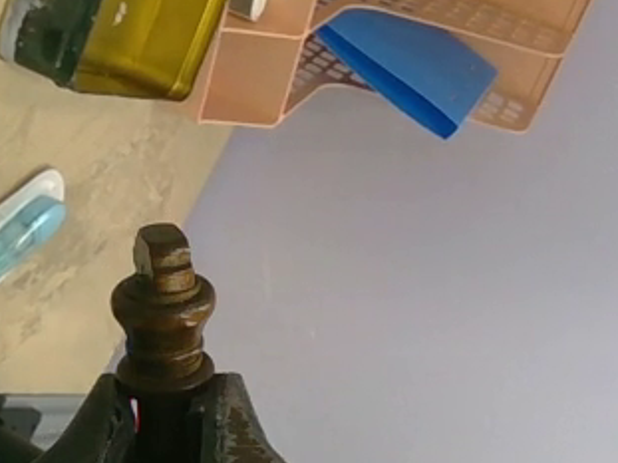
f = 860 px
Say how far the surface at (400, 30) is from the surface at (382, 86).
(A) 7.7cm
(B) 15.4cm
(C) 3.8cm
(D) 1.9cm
(A)
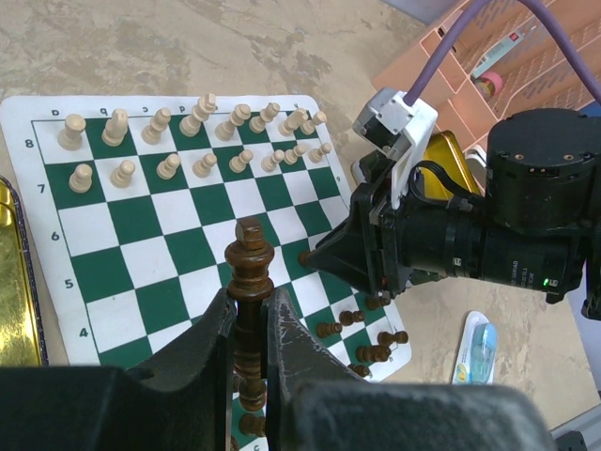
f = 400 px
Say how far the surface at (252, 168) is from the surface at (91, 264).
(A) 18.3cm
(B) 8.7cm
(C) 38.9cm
(A)
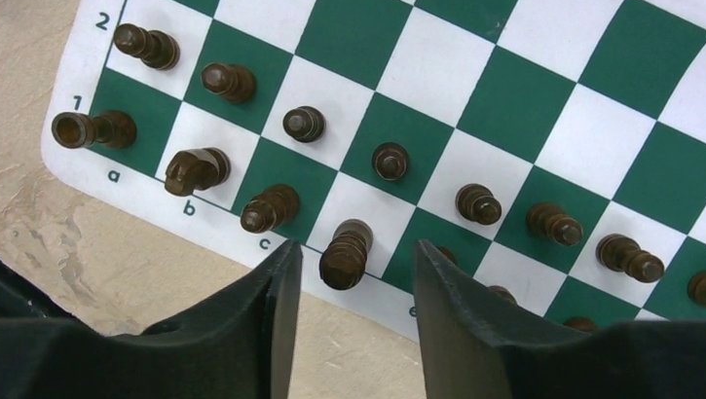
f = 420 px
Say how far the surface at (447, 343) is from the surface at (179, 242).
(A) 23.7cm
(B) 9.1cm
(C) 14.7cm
(C)
